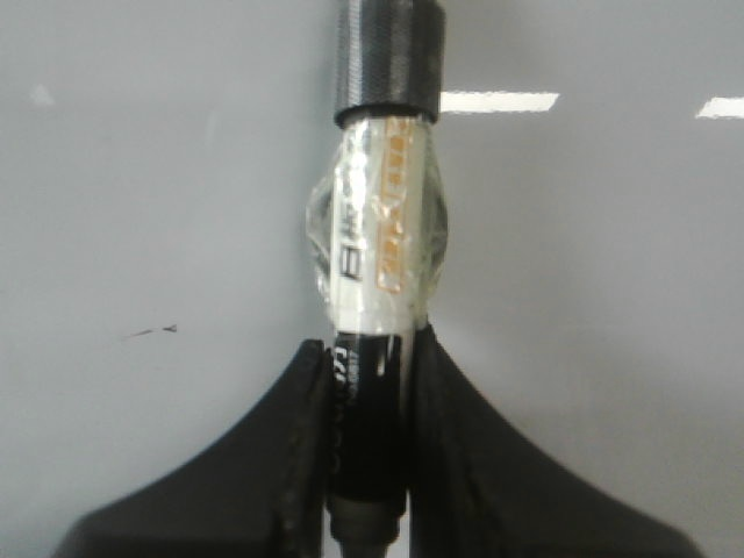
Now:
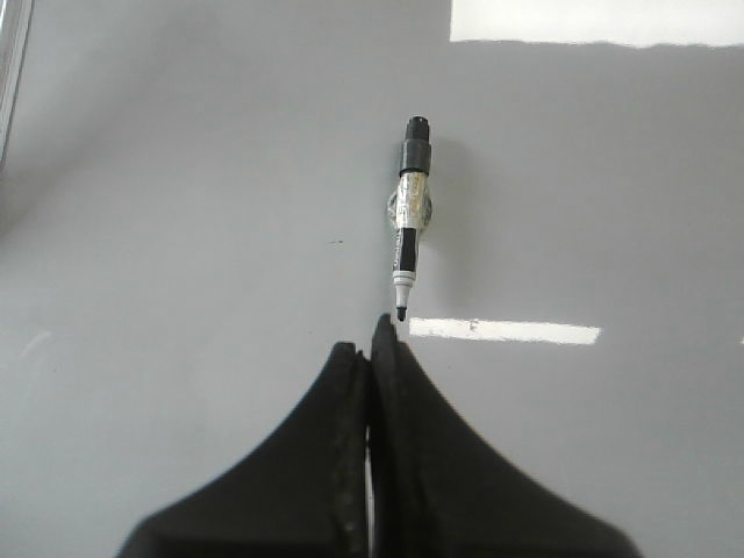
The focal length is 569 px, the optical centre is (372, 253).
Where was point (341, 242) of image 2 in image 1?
[176, 332]
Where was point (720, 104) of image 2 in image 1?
out of view
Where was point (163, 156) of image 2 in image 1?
out of view
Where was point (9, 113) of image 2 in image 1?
out of view
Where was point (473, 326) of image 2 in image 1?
hidden
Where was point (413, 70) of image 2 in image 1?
out of view
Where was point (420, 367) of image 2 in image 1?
on the gripper
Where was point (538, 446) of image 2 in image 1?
out of view
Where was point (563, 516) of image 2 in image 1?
on the gripper
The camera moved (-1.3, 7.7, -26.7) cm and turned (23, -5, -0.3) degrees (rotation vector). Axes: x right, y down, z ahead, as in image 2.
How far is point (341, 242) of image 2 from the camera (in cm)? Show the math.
In image 1: (176, 332)
Lens distortion: small
Without the rotation = (176, 332) rotated by (-23, 5, 0.3) degrees = (205, 586)
Shift in y = 586 − 242 = 344 px
Pixels from centre = 586 − 253 = 333 px
Depth = (focal length × move down − pixels from centre × move ahead) ÷ shift = (569 × 7.7 − 333 × (-26.7)) ÷ 344 = (4381.3 − (-8891.1)) ÷ 344 = 13272.4 ÷ 344 = 38.6 cm
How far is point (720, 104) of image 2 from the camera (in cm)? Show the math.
In image 1: out of view, so can't triangulate
Depth by eye ≈ 40.6 cm
